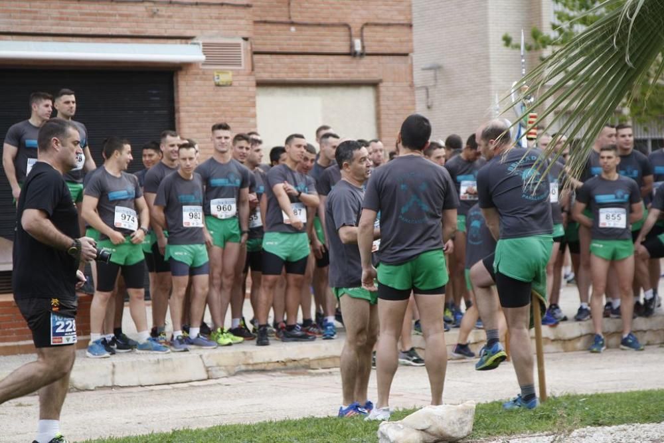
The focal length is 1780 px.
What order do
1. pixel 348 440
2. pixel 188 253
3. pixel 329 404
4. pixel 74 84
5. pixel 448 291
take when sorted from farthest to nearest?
pixel 74 84, pixel 448 291, pixel 188 253, pixel 329 404, pixel 348 440

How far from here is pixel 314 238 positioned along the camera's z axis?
68.9 feet

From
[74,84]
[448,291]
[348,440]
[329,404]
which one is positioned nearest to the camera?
[348,440]

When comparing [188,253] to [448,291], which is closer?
[188,253]

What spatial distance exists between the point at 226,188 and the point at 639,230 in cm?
585

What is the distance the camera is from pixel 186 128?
2713 cm

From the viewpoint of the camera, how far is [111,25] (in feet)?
86.3

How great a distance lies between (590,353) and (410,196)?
9.62 metres

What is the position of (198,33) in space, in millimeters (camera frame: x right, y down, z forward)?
(-2056, -2888, 27425)

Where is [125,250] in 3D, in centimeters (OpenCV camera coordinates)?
(-210, 29, 1817)

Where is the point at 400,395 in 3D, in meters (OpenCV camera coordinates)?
(0.62, 1.58, 16.16)

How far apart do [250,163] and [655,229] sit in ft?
16.7

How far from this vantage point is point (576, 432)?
1183cm

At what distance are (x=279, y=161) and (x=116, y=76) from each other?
5.61m

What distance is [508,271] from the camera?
43.5ft

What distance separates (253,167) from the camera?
2178 centimetres

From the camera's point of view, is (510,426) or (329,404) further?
(329,404)

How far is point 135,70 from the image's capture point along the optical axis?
2694 centimetres

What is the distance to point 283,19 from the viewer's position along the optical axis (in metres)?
30.0

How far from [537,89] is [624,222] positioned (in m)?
11.0

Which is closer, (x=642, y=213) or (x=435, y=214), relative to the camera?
(x=435, y=214)

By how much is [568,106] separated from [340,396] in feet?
21.1

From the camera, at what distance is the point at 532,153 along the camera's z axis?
46.2ft
